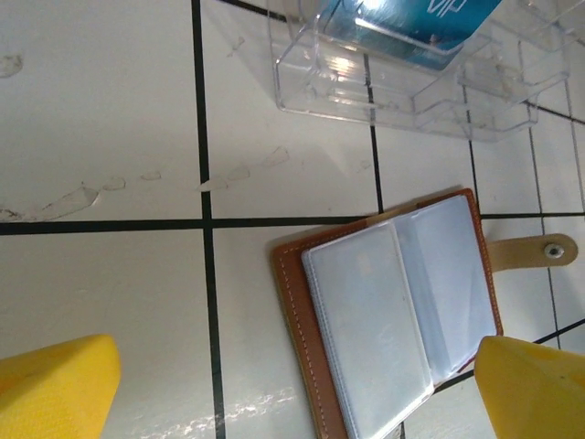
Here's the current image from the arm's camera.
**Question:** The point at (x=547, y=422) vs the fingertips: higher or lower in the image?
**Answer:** lower

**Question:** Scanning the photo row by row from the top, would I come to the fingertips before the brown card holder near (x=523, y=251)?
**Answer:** no

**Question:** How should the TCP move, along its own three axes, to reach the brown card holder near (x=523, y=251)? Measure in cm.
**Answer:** 15.2 centimetres right, 5.1 centimetres down, 13.6 centimetres forward

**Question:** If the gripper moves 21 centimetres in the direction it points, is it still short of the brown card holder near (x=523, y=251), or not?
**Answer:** no

